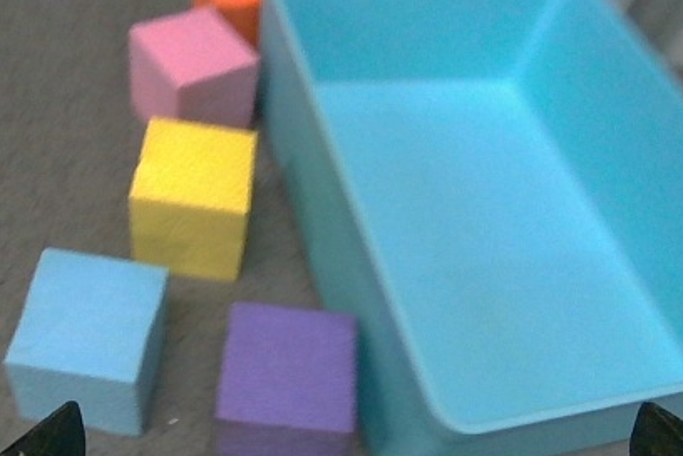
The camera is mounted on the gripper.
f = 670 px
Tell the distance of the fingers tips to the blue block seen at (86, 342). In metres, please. About 0.204 m from the blue block seen at (86, 342).
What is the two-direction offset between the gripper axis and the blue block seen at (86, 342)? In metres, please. Aligning the claw with the blue block seen at (86, 342) in the gripper frame takes 0.095 m left and 0.097 m down.
